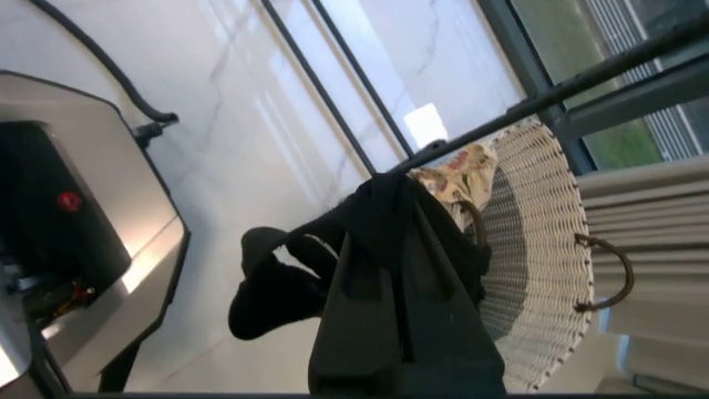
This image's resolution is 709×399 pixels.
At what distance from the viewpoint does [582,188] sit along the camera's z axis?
4.000ft

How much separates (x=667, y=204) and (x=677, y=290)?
0.305 metres

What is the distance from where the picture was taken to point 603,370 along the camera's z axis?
147.8cm

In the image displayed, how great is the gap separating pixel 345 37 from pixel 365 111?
0.250m

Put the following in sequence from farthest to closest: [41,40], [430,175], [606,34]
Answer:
[606,34]
[41,40]
[430,175]

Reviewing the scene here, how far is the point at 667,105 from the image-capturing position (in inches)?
40.69

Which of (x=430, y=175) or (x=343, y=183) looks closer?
(x=430, y=175)

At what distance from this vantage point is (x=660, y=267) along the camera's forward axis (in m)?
1.125

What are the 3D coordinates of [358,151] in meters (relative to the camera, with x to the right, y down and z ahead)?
(0.013, -0.151, 1.096)

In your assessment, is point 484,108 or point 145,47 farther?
point 484,108

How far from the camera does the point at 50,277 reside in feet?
1.765

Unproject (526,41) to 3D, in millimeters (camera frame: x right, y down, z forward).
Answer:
(672, -620, 1380)

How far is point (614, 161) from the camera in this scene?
1.336 metres

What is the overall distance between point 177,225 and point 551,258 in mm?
785

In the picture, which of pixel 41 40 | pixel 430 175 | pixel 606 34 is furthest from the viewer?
pixel 606 34

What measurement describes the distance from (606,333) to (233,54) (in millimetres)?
1728

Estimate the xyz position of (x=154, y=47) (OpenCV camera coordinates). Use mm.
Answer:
(-506, -389, 892)

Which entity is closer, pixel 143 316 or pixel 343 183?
pixel 143 316

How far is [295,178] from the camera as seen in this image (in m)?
1.004

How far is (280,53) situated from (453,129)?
64.9 cm

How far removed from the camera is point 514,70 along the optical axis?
1438 mm

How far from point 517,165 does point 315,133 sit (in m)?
0.553

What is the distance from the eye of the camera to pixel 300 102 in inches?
41.04
